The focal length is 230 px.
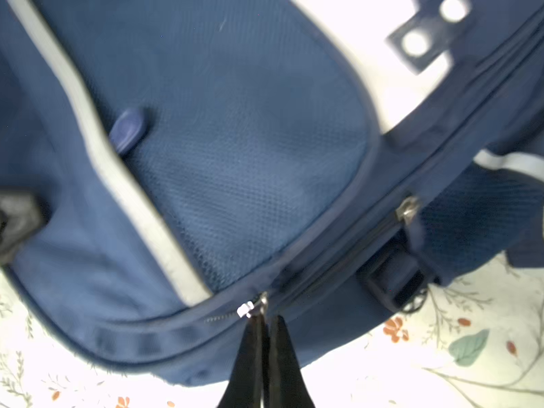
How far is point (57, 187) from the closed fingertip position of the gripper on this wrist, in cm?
10.6

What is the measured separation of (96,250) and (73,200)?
22 millimetres

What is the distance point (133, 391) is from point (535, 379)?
1.044ft

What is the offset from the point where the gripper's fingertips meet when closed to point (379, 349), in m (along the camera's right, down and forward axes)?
(0.087, 0.059, 0.089)

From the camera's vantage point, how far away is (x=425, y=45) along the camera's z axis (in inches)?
3.52

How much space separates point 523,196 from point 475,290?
0.10 meters

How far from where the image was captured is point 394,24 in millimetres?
92

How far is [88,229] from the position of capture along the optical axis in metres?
0.09

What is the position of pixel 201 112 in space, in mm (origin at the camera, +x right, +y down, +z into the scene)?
(-29, -35, 93)

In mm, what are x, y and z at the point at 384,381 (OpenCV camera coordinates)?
(86, 128, 180)

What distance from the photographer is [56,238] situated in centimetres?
9.9

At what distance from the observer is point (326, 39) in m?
0.09

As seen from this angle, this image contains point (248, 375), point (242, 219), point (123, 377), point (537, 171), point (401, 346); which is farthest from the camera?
point (123, 377)

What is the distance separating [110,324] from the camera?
0.306 ft

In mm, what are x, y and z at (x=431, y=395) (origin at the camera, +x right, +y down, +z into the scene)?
(118, 131, 174)

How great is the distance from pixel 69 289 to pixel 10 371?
27.0cm

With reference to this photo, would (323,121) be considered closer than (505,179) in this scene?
Yes

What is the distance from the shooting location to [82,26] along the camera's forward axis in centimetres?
11.6

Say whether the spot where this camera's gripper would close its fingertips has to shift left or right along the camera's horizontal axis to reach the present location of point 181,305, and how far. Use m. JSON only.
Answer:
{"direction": "left", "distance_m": 0.031}

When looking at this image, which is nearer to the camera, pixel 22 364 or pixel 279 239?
pixel 279 239

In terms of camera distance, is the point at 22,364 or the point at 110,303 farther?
the point at 22,364

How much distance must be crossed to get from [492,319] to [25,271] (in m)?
0.29

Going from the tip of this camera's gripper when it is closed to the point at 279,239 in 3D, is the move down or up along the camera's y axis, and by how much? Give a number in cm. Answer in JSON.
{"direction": "up", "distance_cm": 3.6}

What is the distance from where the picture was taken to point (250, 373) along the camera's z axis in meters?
0.07

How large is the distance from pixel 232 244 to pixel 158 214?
0.099 feet

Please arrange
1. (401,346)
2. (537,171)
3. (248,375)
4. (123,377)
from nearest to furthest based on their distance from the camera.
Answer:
1. (248,375)
2. (537,171)
3. (401,346)
4. (123,377)

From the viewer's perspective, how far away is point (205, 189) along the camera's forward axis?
0.09m
